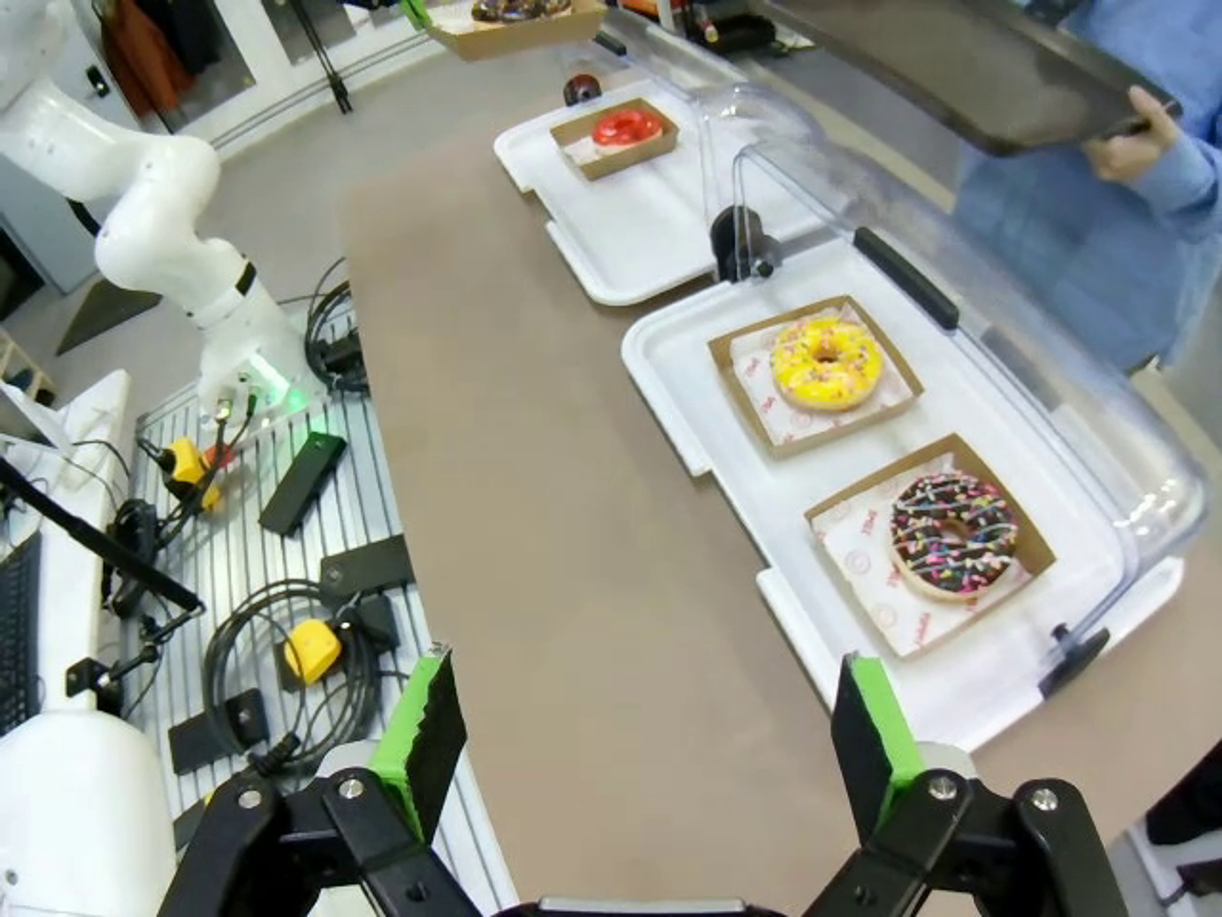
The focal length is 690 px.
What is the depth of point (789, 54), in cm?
264.2
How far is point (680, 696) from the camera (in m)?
0.459
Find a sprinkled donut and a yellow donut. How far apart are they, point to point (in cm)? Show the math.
Sprinkled donut: at (951, 520), depth ~ 43.7 cm
Yellow donut: at (825, 358), depth ~ 55.6 cm
Offset across the image ~ 14.1 cm
Depth offset = 55.6 - 43.7 = 11.9 cm
Straight-line distance = sqrt(offset across the image**2 + depth offset**2) = sqrt(14.1**2 + 11.9**2) = 18.5 cm
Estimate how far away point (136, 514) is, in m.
0.819
